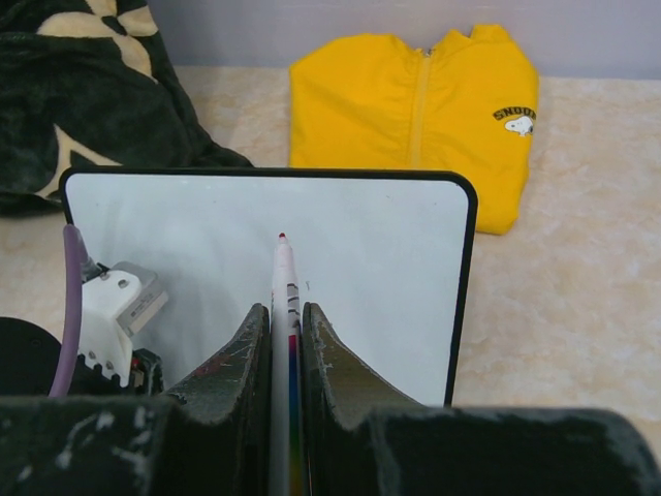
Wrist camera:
### Estimate the distance that separates the surface at (x=395, y=328) and the surface at (x=292, y=141). Give it in centimetres. Digits only.
29.3

### Camera distance of the surface at (x=326, y=272), in centimetres? Digits only.
31.5

### Estimate how far the surface at (x=555, y=81) lies from the surface at (x=326, y=272) in the physical scene. Give it in centimetres. Digits only.
49.1

### Give me the range from the camera to the surface at (x=348, y=21). Give it in centimetres. Digits only.
61.0

### Which is nearer to the camera, would you say: the surface at (x=58, y=88) or the surface at (x=395, y=328)?
surface at (x=395, y=328)

